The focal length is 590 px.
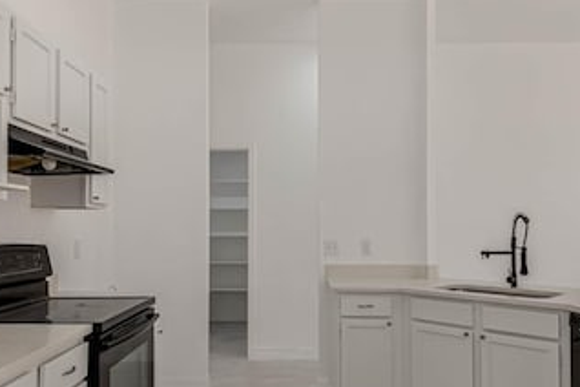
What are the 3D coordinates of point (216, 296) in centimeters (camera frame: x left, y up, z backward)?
(94, -131, -742)

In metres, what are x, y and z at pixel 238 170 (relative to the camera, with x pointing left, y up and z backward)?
(0.62, 0.27, -7.07)

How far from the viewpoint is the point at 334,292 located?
389 cm

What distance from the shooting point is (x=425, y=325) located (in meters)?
3.62

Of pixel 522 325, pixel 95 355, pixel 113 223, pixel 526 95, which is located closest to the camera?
pixel 95 355

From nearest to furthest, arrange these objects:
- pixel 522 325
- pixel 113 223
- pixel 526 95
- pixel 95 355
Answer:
pixel 95 355
pixel 522 325
pixel 113 223
pixel 526 95

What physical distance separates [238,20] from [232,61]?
720mm

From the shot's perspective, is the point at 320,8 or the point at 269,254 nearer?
the point at 320,8

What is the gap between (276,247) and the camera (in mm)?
5667

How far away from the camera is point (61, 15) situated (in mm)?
3603

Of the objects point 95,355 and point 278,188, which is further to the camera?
point 278,188

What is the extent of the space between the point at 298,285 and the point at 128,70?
2.51 m

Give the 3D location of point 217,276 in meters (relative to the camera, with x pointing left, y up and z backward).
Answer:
(0.89, -1.03, -7.22)

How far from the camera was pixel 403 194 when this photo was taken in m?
4.47

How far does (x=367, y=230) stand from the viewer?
448cm

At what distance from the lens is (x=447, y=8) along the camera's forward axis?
186 inches

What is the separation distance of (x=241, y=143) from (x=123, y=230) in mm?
1666

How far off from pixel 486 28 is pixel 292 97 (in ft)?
6.05

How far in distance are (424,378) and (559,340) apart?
3.08 ft

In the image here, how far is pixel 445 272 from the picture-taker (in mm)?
5572

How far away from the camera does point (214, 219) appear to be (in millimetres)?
7058

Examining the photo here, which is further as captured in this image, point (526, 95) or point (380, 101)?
point (526, 95)

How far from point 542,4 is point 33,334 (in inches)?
169
